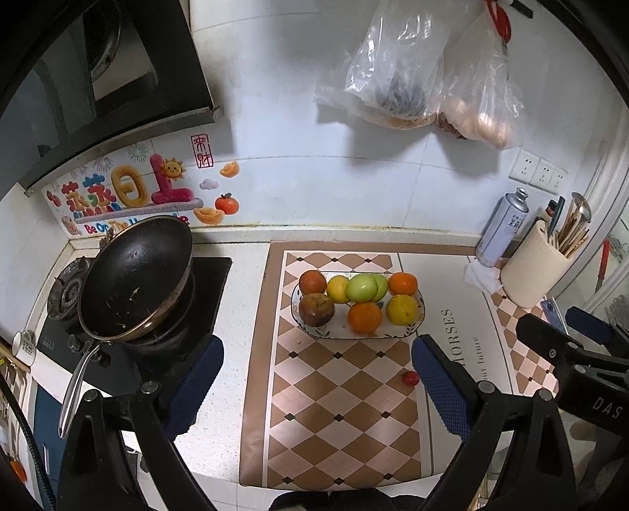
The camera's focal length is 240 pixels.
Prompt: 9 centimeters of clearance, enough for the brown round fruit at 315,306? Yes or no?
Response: yes

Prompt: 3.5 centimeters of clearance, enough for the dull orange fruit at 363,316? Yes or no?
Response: no

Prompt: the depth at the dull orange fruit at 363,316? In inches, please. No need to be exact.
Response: 17 inches

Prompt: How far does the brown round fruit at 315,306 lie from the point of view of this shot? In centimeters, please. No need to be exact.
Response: 43 centimeters

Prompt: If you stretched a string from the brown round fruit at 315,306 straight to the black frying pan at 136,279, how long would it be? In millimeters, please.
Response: 424 millimeters

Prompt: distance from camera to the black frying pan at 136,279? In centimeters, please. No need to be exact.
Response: 45 centimeters

